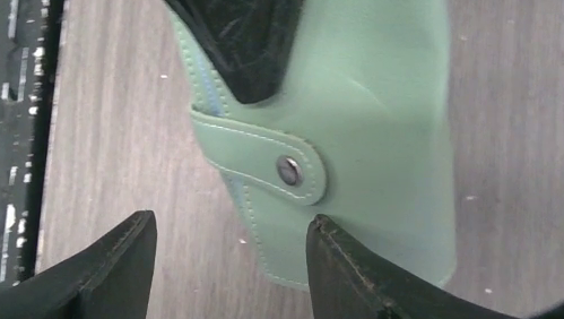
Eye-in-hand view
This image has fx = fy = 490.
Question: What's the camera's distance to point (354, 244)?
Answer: about 12 cm

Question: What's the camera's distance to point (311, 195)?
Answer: about 15 cm

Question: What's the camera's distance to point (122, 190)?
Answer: about 24 cm

